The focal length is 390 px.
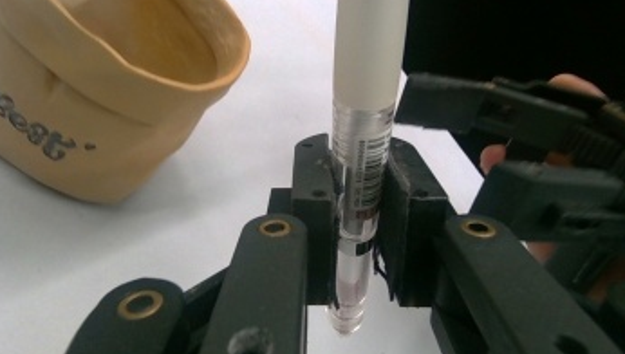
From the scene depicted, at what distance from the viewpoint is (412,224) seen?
78mm

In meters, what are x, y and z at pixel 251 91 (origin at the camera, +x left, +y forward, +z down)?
(0.041, 0.264, -0.058)

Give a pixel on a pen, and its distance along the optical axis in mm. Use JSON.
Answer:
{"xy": [365, 82], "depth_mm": 79}

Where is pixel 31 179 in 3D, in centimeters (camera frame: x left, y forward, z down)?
(10.7, 14.8, 0.1)

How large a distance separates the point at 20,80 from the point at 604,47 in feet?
3.42

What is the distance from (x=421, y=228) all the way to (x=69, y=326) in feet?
0.41

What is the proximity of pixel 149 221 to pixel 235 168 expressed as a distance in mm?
60

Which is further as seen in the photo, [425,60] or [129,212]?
[425,60]

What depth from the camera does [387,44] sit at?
7.7cm

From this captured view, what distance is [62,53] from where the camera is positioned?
0.10m

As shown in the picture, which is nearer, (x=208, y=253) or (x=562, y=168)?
(x=562, y=168)

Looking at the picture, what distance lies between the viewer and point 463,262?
0.210ft

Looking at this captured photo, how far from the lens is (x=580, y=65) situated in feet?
2.83

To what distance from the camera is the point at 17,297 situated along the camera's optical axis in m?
0.13

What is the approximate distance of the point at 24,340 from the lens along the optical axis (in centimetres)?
12.4

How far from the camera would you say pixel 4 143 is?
0.432 feet

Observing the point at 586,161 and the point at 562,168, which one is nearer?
the point at 562,168

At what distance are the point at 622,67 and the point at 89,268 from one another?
3.400 ft
